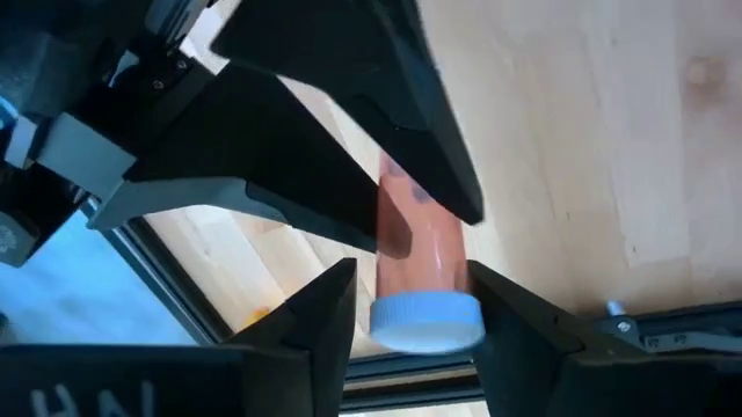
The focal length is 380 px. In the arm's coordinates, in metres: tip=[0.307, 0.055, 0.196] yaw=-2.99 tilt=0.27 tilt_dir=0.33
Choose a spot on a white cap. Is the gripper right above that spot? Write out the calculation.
White cap: pixel (428, 321)
Where the gripper would land: (409, 276)
Error right in the image ≈ 0.009 m
Error up in the image ≈ 0.007 m, after correcting for the viewing angle (in raw pixels, the point is below the landing spot)
Image right, in the arm's axes = (cos(yaw), sin(yaw)) = (cos(-2.99), sin(-2.99)) = (-0.989, -0.151)
Image up, in the arm's axes = (-sin(yaw), cos(yaw)) = (0.151, -0.989)
Move = error right × image right + error up × image up = 0.009 × (-0.989, -0.151) + 0.007 × (0.151, -0.989) = (-0.008, -0.008) m
New position = tip + move = (0.307, 0.055) + (-0.008, -0.008) = (0.299, 0.047) m
Length of the move = √((-0.008)² + (-0.008)²) = 0.011 m
Lined up (within 0.02 m)? 0.011 < 0.02, so yes
